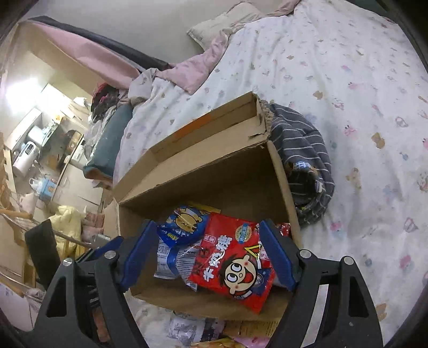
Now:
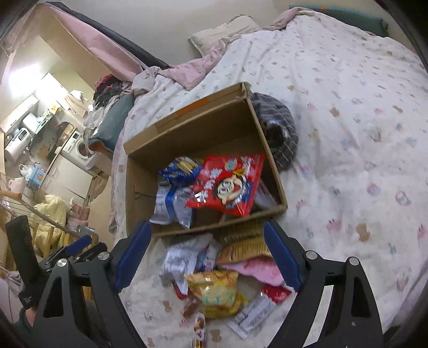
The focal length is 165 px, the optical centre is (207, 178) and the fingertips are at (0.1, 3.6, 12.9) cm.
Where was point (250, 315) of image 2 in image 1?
out of view
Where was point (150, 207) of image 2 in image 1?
[152, 264]
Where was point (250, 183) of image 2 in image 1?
[266, 269]
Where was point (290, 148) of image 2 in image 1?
[322, 204]
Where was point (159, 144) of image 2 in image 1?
[151, 196]
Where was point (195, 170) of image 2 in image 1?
[199, 226]
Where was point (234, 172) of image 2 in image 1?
[246, 249]
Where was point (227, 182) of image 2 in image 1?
[237, 265]
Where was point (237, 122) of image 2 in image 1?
[252, 165]
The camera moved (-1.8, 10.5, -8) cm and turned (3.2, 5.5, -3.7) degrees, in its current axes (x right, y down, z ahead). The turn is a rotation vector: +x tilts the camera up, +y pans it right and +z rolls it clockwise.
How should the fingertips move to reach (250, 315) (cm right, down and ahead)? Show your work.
Match in image 1: out of view, so can't triangulate
Depth: about 16.7 cm
Right of the camera: about 6.1 cm
Down from the camera: about 19.5 cm
From the fingertips = (right, down, depth) - fingertips = (6.1, 19.5, 16.7) - (0.1, 3.6, 12.9) = (6.0, 15.9, 3.8) cm
Is that point where the fingertips would close? no
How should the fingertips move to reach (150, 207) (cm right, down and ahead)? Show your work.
Match in image 1: (152, 264)
Lens distortion: too large to triangulate
Depth: about 36.1 cm
Right of the camera: about -13.1 cm
Down from the camera: about 6.7 cm
From the fingertips = (right, down, depth) - fingertips = (-13.1, 6.7, 36.1) - (0.1, 3.6, 12.9) = (-13.2, 3.1, 23.2) cm
Is that point where the fingertips would close? no
